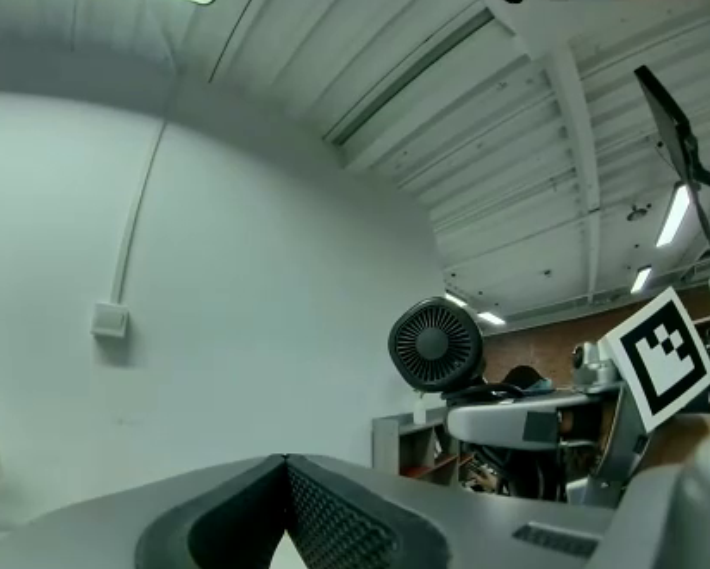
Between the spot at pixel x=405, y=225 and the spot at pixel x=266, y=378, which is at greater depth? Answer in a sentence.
I think the spot at pixel x=405, y=225.
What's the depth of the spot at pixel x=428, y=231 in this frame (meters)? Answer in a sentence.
The spot at pixel x=428, y=231 sits about 2.10 m away.
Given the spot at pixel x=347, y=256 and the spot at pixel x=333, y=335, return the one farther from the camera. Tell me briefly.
The spot at pixel x=347, y=256, by depth.
